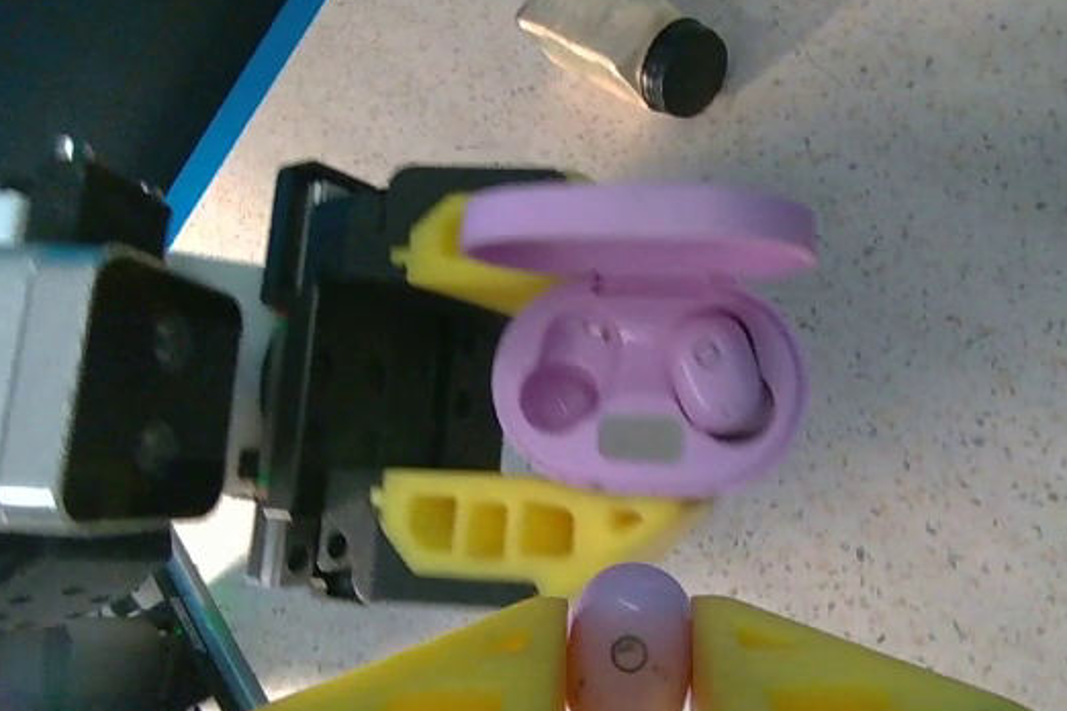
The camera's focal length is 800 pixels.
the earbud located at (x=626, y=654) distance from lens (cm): 8.8
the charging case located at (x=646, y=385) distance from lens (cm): 14.6
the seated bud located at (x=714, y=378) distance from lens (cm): 13.9
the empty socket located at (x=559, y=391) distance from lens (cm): 15.5
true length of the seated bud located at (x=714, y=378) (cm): 2.3
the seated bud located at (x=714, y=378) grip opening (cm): 1.5
